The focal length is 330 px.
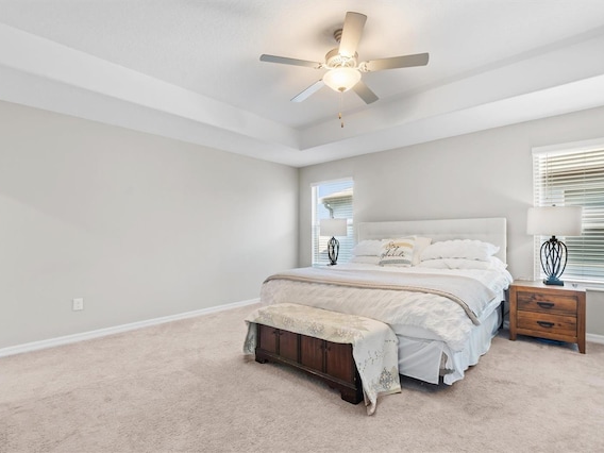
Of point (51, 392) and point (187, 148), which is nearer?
point (51, 392)

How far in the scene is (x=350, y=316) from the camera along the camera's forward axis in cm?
258

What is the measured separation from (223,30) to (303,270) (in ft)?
7.92

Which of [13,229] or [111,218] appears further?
[111,218]

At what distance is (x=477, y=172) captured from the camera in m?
4.17

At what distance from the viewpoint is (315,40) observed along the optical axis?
9.04 ft

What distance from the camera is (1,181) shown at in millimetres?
3228

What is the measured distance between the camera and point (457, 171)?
436 centimetres

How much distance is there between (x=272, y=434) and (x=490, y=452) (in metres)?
1.16

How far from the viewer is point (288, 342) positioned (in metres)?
2.66

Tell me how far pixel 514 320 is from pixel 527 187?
61.6 inches

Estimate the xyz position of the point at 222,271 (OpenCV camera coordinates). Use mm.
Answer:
(-1223, 700, 5072)

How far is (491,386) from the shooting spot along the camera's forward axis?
7.79ft

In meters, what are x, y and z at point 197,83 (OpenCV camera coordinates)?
(-1.12, -1.54, 3.53)

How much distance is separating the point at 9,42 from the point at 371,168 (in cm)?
438

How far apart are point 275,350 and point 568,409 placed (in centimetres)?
206

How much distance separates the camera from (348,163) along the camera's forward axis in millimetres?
5600

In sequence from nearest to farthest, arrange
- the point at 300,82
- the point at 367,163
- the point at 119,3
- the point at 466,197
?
the point at 119,3 < the point at 300,82 < the point at 466,197 < the point at 367,163

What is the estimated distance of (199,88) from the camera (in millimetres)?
3653

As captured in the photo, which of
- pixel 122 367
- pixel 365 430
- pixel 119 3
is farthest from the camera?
pixel 122 367

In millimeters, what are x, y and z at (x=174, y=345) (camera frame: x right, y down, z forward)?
(-1333, 1247, 3453)

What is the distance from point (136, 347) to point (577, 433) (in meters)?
3.63

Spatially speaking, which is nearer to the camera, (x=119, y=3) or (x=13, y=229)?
(x=119, y=3)
